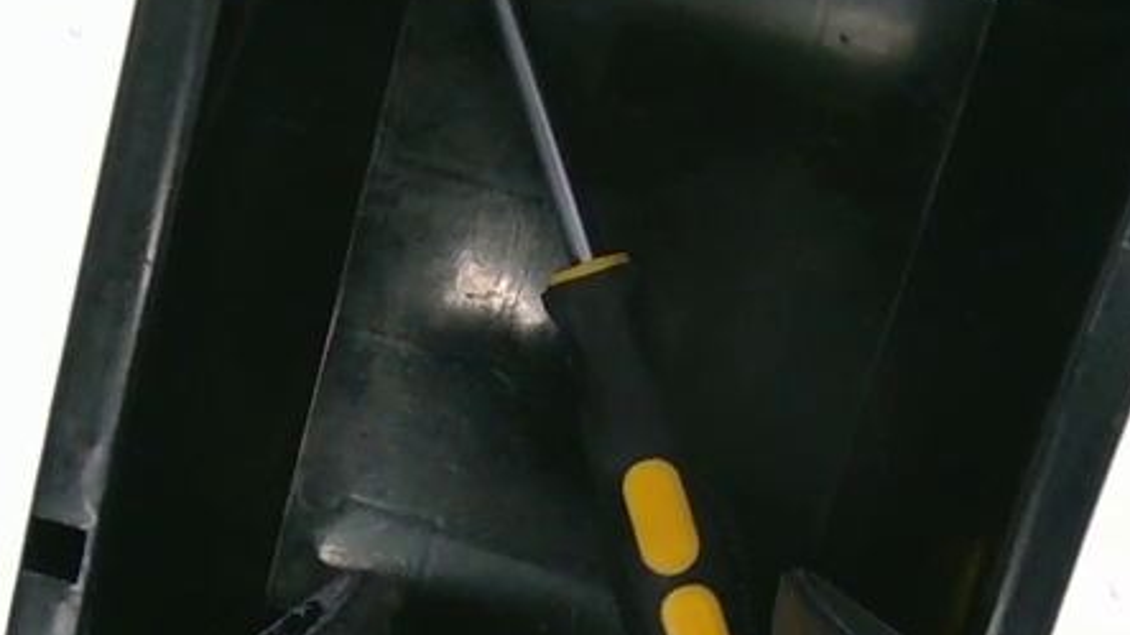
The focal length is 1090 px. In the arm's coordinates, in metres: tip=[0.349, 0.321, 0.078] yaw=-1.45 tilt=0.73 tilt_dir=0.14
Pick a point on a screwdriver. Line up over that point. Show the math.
Screwdriver: at (677, 554)
Where the gripper would land: (590, 519)
Gap right in the picture ~ 0.014 m
Gap up in the picture ~ -0.001 m
Picture right, in the arm's axes = (cos(yaw), sin(yaw)) = (cos(-1.45), sin(-1.45)) = (0.121, -0.993)
Picture up, in the arm's axes = (-sin(yaw), cos(yaw)) = (0.993, 0.121)
Move = gap right * picture right + gap up * picture up = 0.014 * (0.121, -0.993) + (-0.001) * (0.993, 0.121) = (0.001, -0.014) m
New position = tip + move = (0.349, 0.321) + (0.001, -0.014) = (0.350, 0.307) m
Distance to move = sqrt(0.001**2 + (-0.014)**2) = 0.014 m
Lined up already (within 0.02 m)? 0.014 < 0.02, so yes
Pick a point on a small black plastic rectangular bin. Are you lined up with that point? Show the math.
Small black plastic rectangular bin: at (904, 47)
Where the gripper would land: (590, 519)
Gap right in the picture ~ 0.053 m
Gap up in the picture ~ 0.082 m
Picture right, in the arm's axes = (cos(yaw), sin(yaw)) = (cos(-1.45), sin(-1.45)) = (0.121, -0.993)
Picture up, in the arm's axes = (-sin(yaw), cos(yaw)) = (0.993, 0.121)
Move = gap right * picture right + gap up * picture up = 0.053 * (0.121, -0.993) + 0.082 * (0.993, 0.121) = (0.088, -0.043) m
New position = tip + move = (0.349, 0.321) + (0.088, -0.043) = (0.437, 0.278) m
Distance to move = sqrt(0.088**2 + (-0.043)**2) = 0.098 m
Lined up (within 0.02 m)? 0.098 >= 0.02, so no
